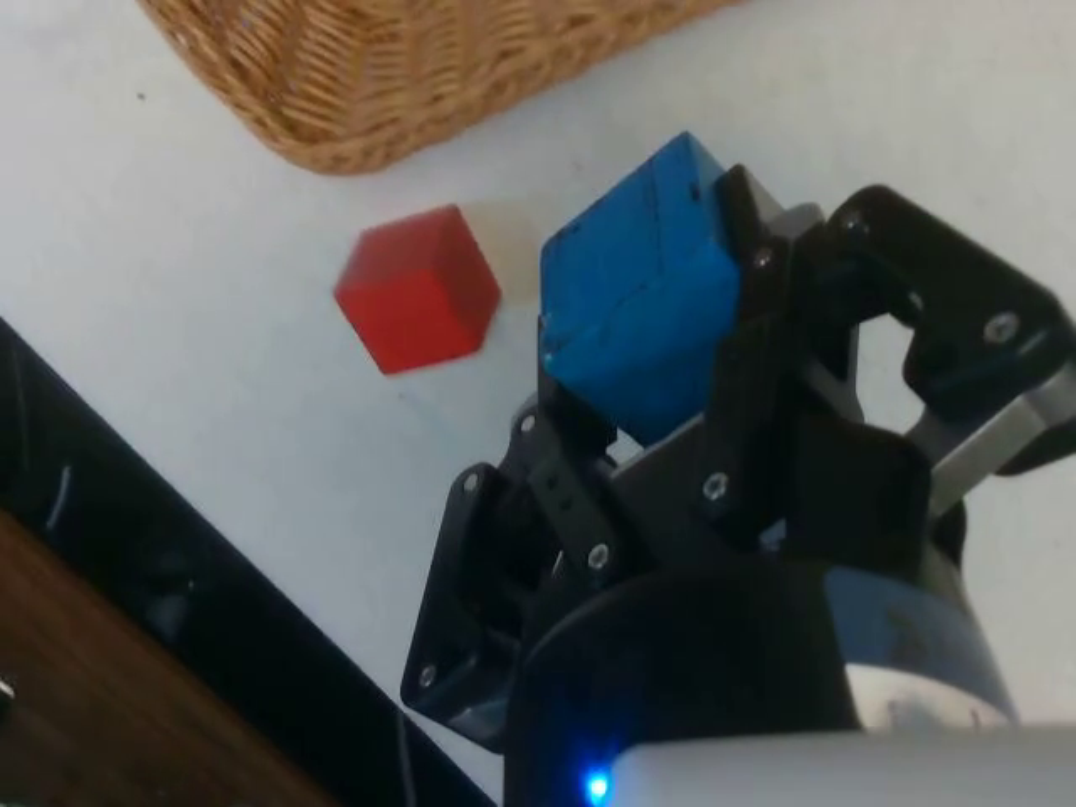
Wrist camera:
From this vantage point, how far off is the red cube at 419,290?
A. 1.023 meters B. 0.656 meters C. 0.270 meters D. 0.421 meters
D.
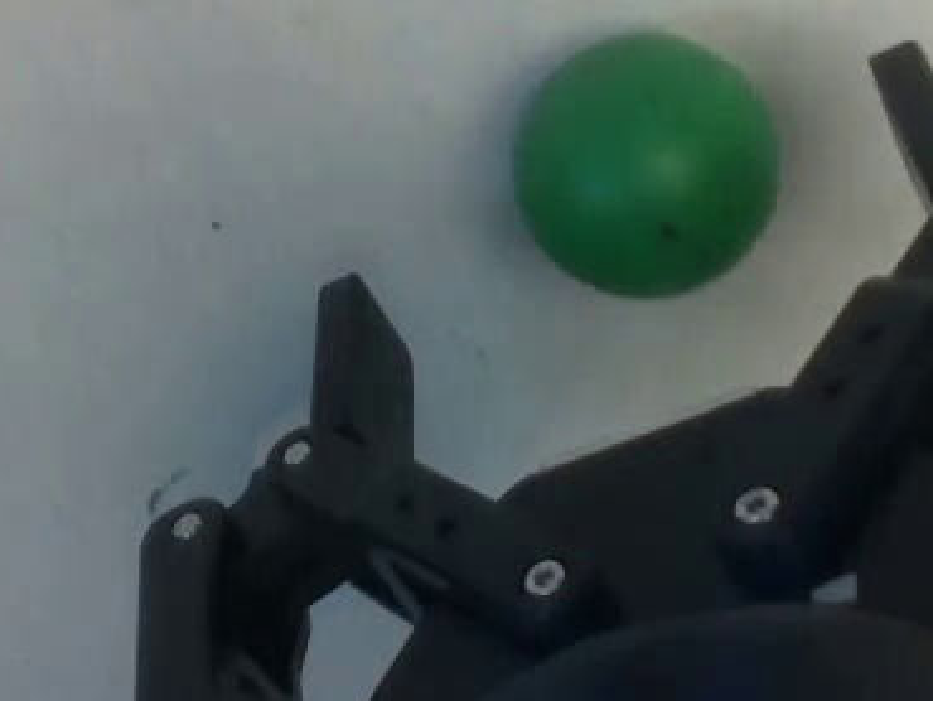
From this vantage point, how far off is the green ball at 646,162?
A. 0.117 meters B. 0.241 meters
B.
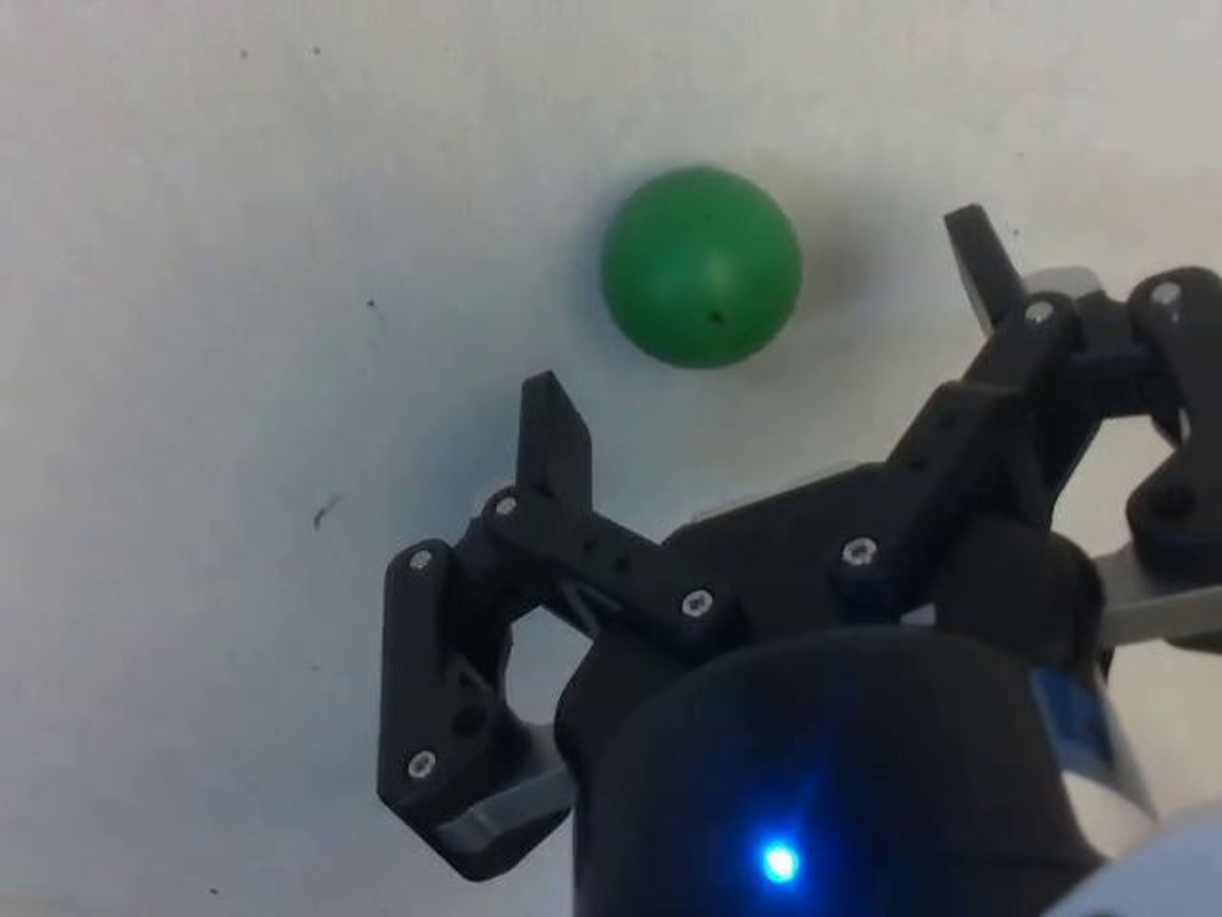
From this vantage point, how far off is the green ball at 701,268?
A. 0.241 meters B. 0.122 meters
A.
